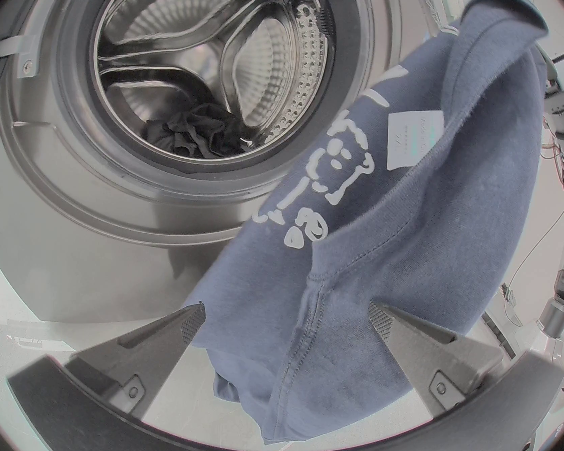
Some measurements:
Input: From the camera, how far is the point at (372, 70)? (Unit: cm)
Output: The camera is 16.8 centimetres from the point at (372, 70).
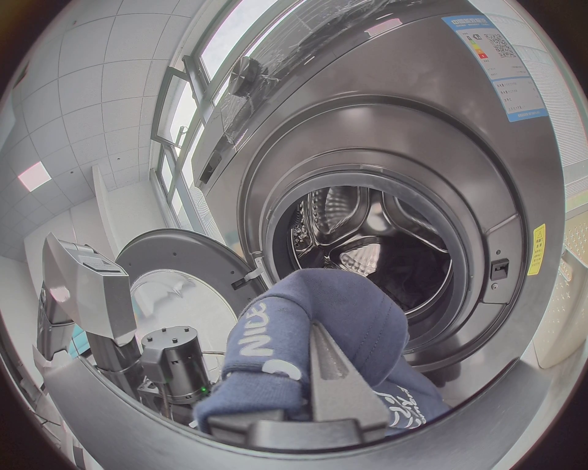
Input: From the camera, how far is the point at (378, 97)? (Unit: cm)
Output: The camera is 10.2 centimetres from the point at (378, 97).
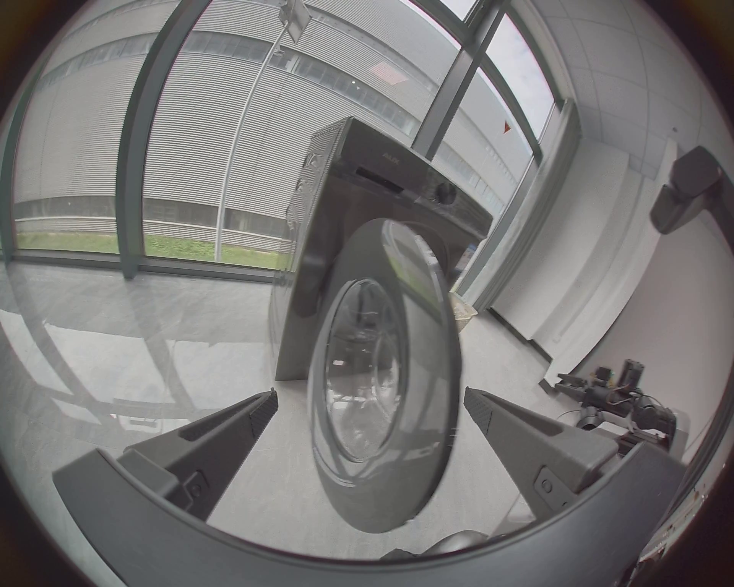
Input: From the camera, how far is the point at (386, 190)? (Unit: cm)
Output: The camera is 40.2 centimetres from the point at (386, 190).
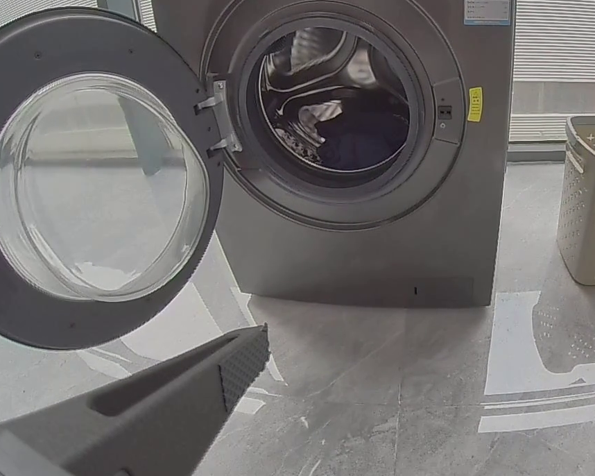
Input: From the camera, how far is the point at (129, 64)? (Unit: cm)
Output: The camera is 48.0 centimetres from the point at (129, 64).
